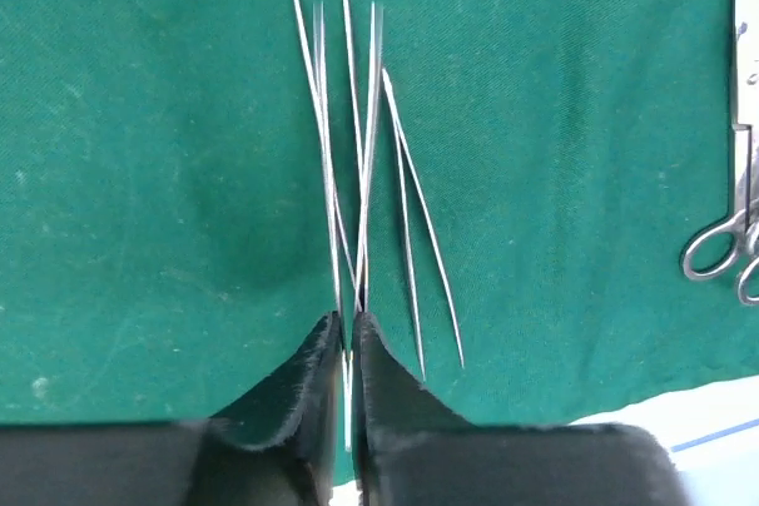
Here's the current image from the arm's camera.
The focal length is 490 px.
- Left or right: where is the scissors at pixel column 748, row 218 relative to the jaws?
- right
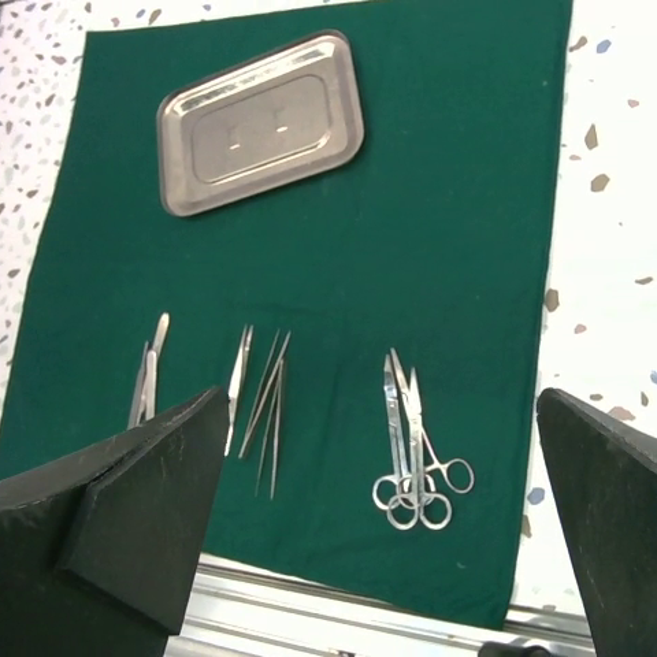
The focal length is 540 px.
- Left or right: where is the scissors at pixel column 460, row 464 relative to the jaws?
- right
